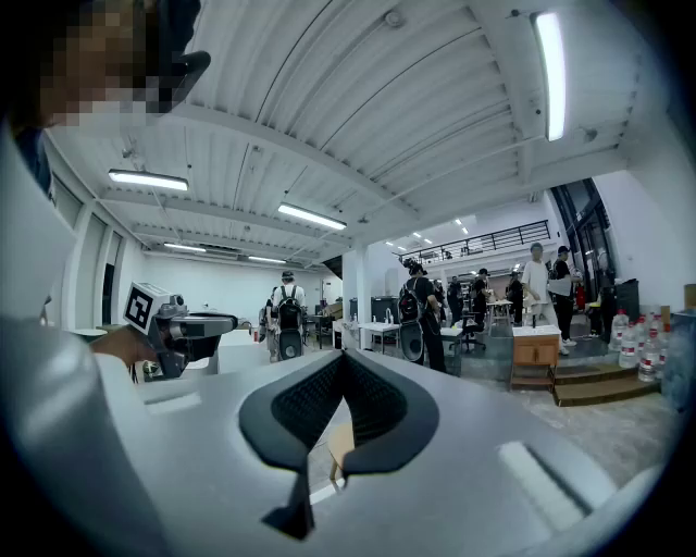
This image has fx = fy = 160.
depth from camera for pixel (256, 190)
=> Around 7.2 ft.
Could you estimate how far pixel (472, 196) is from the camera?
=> Around 6.9 ft.
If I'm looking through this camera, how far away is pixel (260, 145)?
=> Around 4.1 ft.
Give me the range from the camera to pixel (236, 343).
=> Around 8.1 ft.
